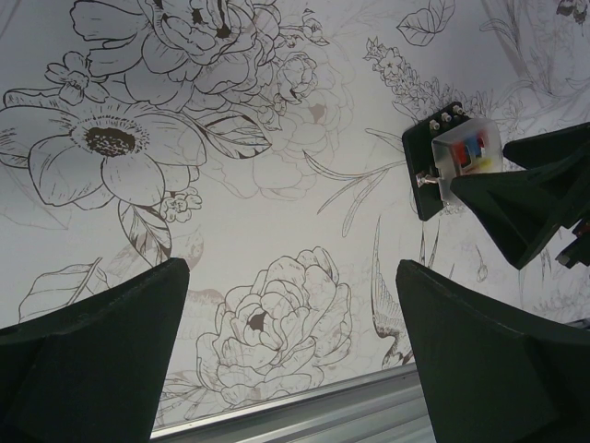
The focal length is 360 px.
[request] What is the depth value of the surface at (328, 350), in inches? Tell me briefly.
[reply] The depth of the surface at (328, 350) is 12.2 in.
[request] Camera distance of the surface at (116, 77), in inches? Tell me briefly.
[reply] The camera is separated from the surface at (116, 77) by 7.1 in.
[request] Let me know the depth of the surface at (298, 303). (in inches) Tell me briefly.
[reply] The surface at (298, 303) appears at a camera distance of 11.0 in.
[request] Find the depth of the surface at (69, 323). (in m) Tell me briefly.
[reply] From where the picture was taken, the surface at (69, 323) is about 0.079 m away.
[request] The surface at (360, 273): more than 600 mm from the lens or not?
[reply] nope
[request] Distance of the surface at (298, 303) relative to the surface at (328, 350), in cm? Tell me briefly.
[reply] A string stretched from the surface at (328, 350) to the surface at (298, 303) would measure 6.3 cm.
